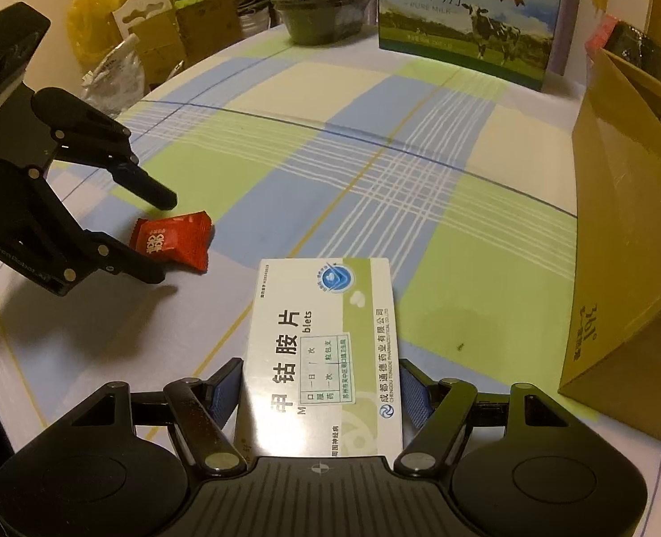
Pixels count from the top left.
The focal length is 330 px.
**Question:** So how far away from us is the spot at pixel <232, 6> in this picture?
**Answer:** 96.0 centimeters

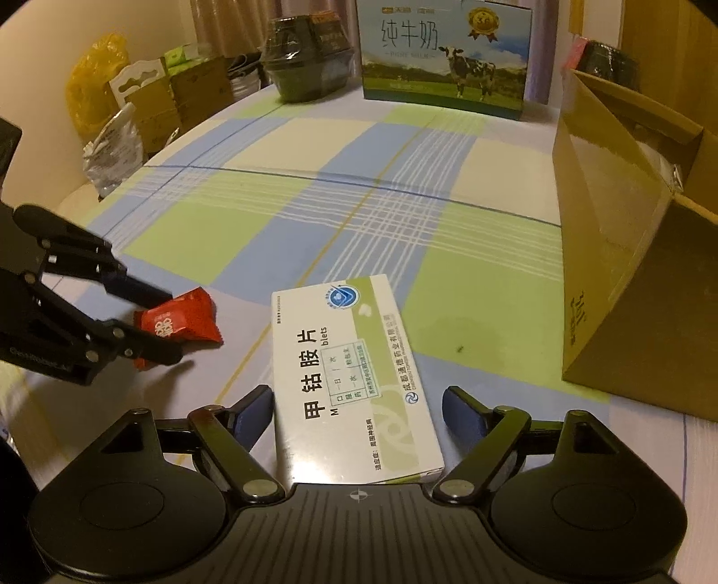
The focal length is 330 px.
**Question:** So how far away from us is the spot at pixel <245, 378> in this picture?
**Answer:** 18.8 centimeters

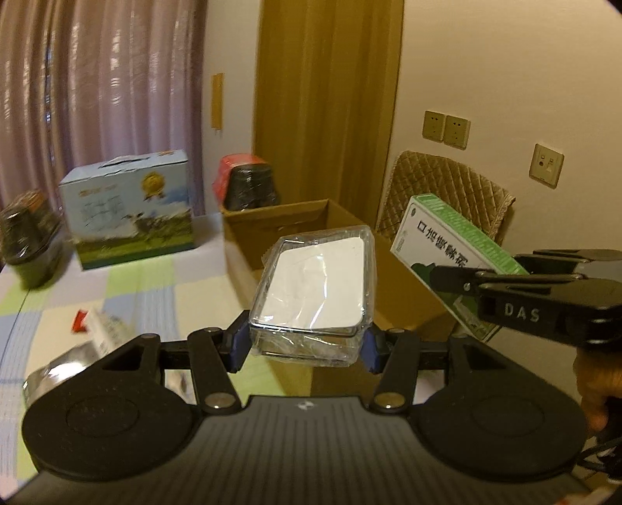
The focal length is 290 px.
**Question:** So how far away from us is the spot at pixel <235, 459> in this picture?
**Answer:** 4.3 centimeters

